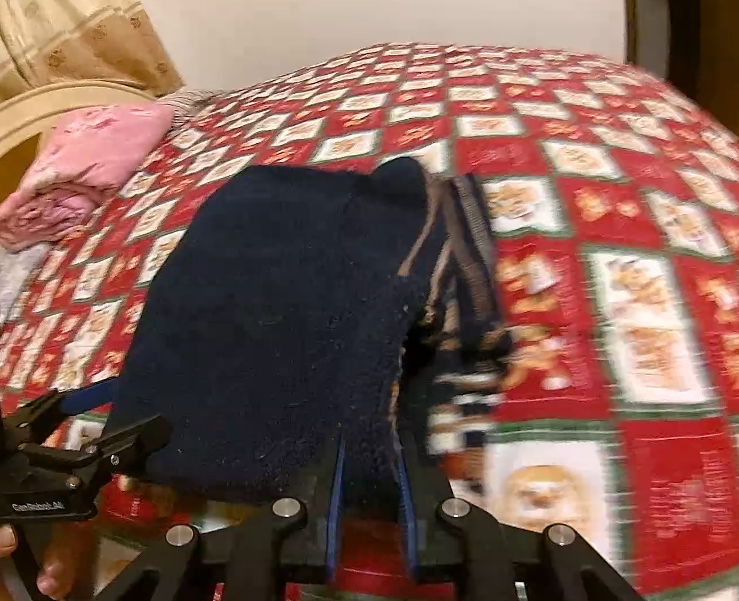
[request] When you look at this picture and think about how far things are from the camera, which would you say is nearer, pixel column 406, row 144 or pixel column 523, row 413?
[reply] Pretty sure it's pixel column 523, row 413.
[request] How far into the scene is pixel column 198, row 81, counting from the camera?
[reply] Somewhere near 139.2 cm.
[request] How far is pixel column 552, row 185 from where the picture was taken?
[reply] It's about 29.1 cm away.
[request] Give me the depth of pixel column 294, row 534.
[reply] Roughly 6.4 cm from the viewpoint.
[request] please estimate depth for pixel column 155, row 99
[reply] 119.0 cm, roughly.
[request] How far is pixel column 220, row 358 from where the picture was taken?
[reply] Roughly 17.5 cm.
